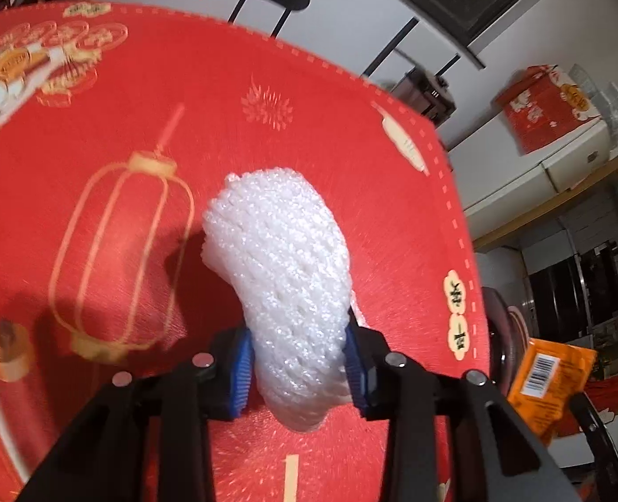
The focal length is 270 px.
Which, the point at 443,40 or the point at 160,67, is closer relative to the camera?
the point at 160,67

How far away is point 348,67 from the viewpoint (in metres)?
1.145

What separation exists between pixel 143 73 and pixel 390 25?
4.029 ft

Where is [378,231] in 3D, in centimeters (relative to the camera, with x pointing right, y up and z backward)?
(7.1, 2.0, -27.5)

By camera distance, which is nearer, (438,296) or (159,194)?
(159,194)

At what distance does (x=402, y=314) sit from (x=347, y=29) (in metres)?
1.264

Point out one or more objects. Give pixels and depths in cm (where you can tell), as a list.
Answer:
- red tablecloth (99, 91): 17.1 cm
- white foam fruit net (285, 277)

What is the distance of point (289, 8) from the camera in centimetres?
60.4

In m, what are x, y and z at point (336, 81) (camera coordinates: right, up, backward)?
(0.046, 0.265, -0.366)

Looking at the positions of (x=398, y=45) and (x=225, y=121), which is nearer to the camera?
(x=225, y=121)

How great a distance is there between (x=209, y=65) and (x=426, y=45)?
1297 millimetres

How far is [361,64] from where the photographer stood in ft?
3.690

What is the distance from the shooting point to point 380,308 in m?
0.239

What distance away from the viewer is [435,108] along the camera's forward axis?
944mm

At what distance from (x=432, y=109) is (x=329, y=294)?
46.00 inches

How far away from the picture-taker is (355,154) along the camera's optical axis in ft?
1.008

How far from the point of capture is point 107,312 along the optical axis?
13.3cm

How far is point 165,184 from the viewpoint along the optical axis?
0.182 metres
